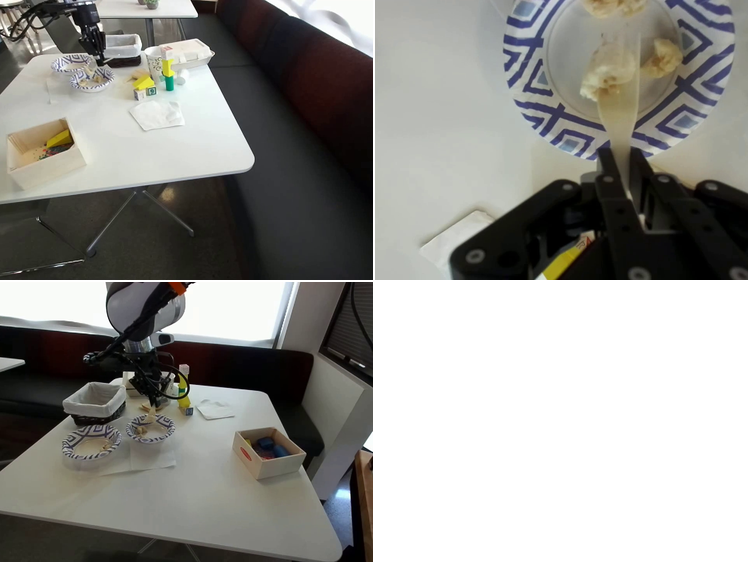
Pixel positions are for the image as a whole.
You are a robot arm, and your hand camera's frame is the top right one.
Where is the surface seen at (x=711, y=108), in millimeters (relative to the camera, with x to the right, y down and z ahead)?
(101, -22, 191)

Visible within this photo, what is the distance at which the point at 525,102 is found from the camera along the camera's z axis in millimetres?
208

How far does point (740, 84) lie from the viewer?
0.696 ft

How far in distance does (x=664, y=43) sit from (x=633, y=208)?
5.48 inches

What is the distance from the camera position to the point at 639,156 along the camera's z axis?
0.504 feet

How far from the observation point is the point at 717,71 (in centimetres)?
18.0

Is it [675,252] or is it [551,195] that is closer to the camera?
[675,252]

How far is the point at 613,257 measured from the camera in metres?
0.074

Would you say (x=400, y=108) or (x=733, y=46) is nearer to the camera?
(x=733, y=46)

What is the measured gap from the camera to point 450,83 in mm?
250

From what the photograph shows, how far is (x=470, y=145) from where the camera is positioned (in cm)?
27.8

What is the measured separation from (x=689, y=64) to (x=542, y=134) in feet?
0.384

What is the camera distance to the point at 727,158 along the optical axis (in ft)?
0.791

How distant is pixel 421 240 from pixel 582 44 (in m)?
0.309

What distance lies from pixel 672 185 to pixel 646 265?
0.060 m

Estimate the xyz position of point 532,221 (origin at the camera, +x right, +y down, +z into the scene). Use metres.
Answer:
(-0.010, 0.028, 0.098)

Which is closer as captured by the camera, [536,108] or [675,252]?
[675,252]
